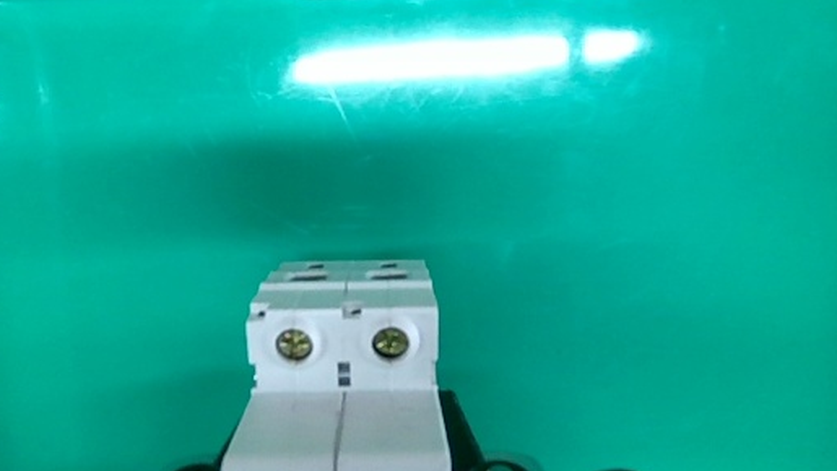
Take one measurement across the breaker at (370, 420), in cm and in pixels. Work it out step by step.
True size: about 3.7 cm
Edges: (241, 420), (442, 420)
Apparent size = 442 - 241 = 201 px
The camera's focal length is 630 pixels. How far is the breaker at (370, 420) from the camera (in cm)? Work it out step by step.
Depth = focal length * true size / apparent size = 630 * 3.7 / 201 = 11.6 cm
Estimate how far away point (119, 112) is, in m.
0.177
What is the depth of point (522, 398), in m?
0.186
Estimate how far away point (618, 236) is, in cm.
18.0
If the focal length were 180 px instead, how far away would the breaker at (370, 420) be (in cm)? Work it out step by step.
Depth = focal length * true size / apparent size = 180 * 3.7 / 201 = 3.3 cm
